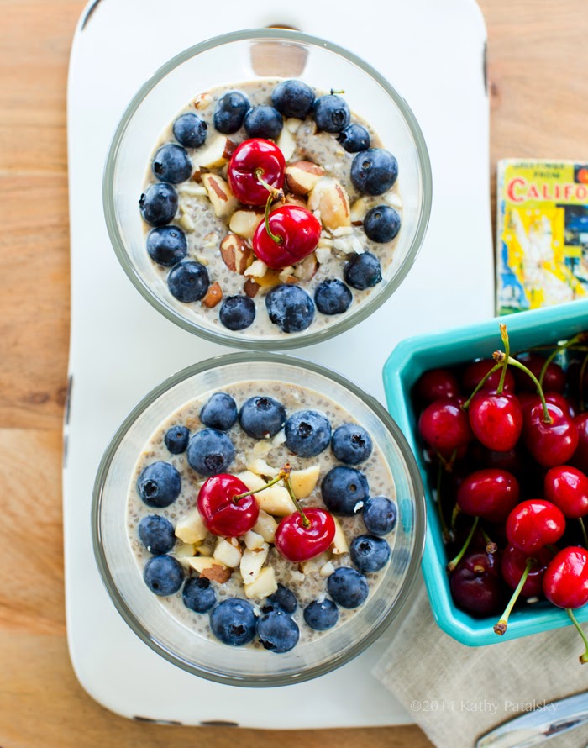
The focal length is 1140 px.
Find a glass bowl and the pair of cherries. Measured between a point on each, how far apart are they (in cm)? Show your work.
Glass bowl: pixel (153, 608), depth ≈ 43.9 cm
Pair of cherries: pixel (244, 515), depth ≈ 40.5 cm
Gap in the image plane ≈ 5.4 cm
Depth gap = 43.9 - 40.5 = 3.4 cm
Straight-line distance = √(gap in the image plane² + depth gap²) = √(5.4² + 3.4²) = 6.4 cm
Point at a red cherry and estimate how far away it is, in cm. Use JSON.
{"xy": [254, 168], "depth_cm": 41.8}
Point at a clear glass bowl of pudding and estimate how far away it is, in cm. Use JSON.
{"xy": [254, 460], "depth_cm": 42.6}
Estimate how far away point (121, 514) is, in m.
0.439
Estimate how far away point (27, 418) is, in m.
0.483
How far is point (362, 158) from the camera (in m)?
0.434
